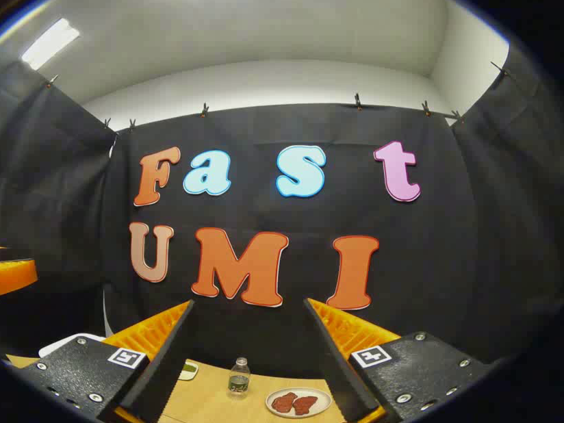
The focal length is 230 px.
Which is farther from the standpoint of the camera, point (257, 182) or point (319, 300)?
point (257, 182)

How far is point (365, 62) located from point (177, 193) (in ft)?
5.657

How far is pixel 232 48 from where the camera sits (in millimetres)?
1189

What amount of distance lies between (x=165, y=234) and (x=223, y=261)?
0.293 m

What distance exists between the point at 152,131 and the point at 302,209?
3.095 feet

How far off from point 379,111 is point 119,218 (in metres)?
1.369

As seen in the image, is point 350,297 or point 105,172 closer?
point 350,297

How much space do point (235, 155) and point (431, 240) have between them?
859 millimetres

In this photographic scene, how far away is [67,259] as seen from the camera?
60.7 cm

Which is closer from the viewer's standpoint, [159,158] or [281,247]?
[281,247]

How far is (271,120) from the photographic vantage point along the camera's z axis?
0.888 m

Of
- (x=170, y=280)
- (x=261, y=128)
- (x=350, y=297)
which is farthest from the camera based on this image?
(x=261, y=128)

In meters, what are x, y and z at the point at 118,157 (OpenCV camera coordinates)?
(-0.918, -0.347, 0.957)

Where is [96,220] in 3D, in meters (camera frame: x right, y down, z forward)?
(-0.939, 0.060, 0.827)

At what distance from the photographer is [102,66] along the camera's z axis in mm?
1017

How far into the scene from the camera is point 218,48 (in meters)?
1.168

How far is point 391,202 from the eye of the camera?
734mm

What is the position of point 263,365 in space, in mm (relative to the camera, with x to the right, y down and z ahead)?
(-42, 655, 634)

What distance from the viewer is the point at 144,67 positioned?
3.919ft

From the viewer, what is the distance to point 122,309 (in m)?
0.751

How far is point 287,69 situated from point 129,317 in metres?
1.897

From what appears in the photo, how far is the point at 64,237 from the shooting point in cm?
61.7

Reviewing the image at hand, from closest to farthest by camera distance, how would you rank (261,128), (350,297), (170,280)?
(350,297)
(170,280)
(261,128)
